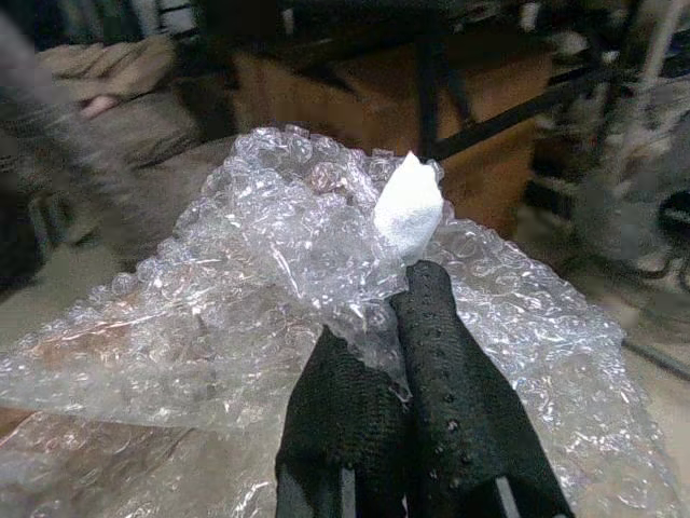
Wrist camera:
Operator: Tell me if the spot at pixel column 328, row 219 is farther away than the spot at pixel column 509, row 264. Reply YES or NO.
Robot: NO.
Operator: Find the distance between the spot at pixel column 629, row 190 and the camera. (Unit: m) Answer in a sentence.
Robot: Relative to the camera, the spot at pixel column 629, row 190 sits at a depth of 0.926 metres.
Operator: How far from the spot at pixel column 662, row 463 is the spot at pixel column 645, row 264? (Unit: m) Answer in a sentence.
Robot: The real-world distance between the spot at pixel column 645, row 264 and the spot at pixel column 662, row 463 is approximately 1.020 metres.
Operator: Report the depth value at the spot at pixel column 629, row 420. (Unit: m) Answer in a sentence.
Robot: The spot at pixel column 629, row 420 has a depth from the camera of 0.096 metres.
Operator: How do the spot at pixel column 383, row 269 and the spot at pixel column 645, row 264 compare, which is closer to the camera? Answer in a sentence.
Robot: The spot at pixel column 383, row 269 and the spot at pixel column 645, row 264 differ in depth, and the closer of them is the spot at pixel column 383, row 269.
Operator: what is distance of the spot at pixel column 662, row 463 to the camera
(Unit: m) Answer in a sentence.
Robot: The camera sees the spot at pixel column 662, row 463 at a depth of 0.088 metres.
